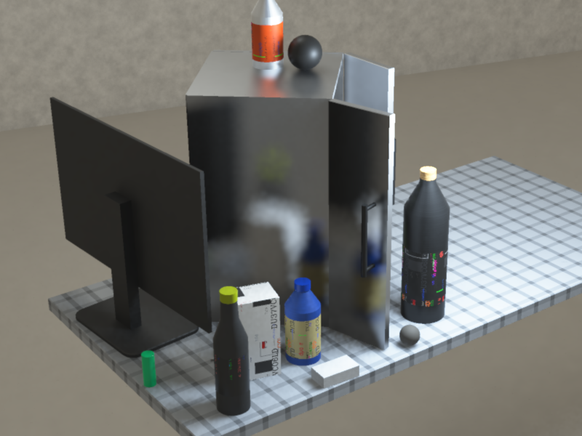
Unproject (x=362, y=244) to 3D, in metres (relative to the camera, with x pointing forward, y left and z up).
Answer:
(2.030, -0.128, -0.048)

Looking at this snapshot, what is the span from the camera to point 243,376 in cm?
193.3

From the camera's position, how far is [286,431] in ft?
10.30

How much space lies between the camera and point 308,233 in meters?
2.14

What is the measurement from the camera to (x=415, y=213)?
2.13 metres

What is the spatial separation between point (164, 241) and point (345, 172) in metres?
0.35

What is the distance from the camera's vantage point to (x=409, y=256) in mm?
2177

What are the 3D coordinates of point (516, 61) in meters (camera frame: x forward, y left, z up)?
(6.118, -1.220, 0.847)

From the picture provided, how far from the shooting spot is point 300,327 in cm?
206.1

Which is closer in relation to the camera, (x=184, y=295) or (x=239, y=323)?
(x=239, y=323)

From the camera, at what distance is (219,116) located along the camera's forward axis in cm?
205.6

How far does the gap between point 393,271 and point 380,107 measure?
15.45 inches

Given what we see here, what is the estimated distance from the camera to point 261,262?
217.6 centimetres

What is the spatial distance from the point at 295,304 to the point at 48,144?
330.0 centimetres

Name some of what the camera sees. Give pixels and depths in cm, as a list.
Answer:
- ball [305,52]: 212.7 cm
- monitor [134,232]: 213.0 cm

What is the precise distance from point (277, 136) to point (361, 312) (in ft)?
1.22

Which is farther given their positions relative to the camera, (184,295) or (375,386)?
(375,386)
